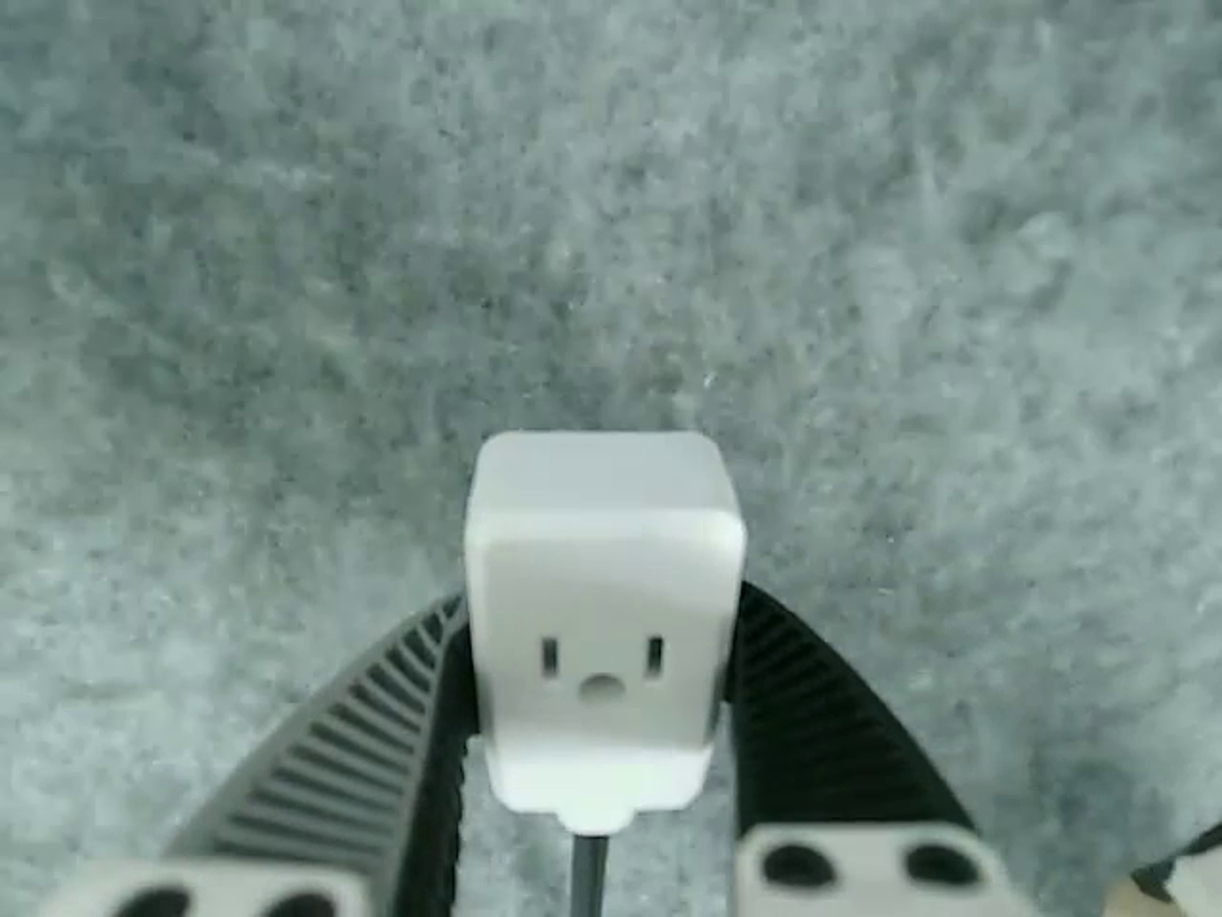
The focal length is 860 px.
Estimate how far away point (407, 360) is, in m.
0.134
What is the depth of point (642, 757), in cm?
11.7
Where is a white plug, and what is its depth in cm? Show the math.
Location: (604, 535)
Edge pixels: (472, 633), (732, 633)
Size in the image = 732 - 472 = 260 px
True size ≈ 3.2 cm
Distance from the camera = focal length * true size / size in the image = 860 * 3.2 / 260 = 10.6 cm
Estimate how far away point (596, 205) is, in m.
0.126
